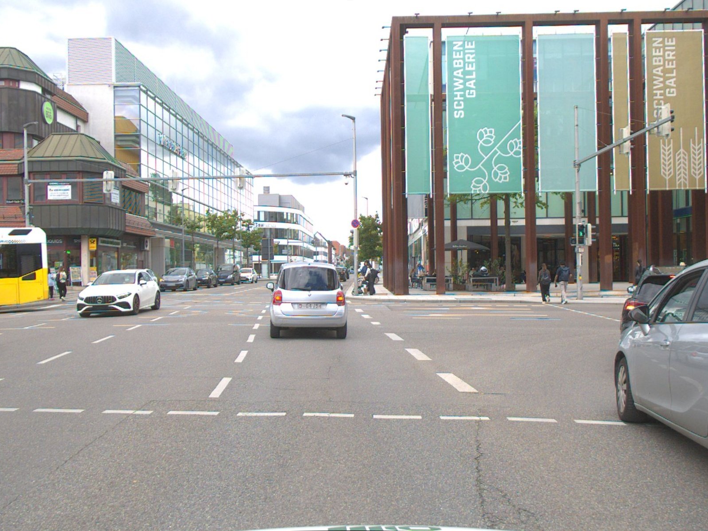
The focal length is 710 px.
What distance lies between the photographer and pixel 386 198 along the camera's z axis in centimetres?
4476

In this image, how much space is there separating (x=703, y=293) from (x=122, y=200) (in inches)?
1749

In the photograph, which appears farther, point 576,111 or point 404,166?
point 404,166

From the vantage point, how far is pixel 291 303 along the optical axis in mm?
14519

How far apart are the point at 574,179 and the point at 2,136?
122 ft

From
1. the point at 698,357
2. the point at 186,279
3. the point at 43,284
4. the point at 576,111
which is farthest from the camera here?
the point at 186,279

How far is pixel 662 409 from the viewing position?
6523 millimetres

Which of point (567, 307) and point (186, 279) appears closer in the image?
point (567, 307)

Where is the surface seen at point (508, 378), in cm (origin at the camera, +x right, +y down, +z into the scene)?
(216, 150, 1004)

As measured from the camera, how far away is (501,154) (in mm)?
34569

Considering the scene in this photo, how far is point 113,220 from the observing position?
4386 centimetres

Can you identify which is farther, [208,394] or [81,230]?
[81,230]

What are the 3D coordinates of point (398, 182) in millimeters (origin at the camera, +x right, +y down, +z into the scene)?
(2168, -3837, 34445)

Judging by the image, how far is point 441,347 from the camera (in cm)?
1362

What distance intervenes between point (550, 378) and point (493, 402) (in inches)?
91.8

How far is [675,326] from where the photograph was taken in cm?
645

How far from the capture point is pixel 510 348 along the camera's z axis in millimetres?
13567

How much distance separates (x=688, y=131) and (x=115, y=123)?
46361mm

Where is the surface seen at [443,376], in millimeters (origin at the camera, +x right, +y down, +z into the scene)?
(1237, 1477, 9961)

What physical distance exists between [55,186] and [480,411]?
132ft

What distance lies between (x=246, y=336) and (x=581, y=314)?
12.4 metres

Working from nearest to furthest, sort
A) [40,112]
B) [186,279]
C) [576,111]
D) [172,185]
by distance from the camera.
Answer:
1. [576,111]
2. [172,185]
3. [186,279]
4. [40,112]

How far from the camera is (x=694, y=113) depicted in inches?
1361
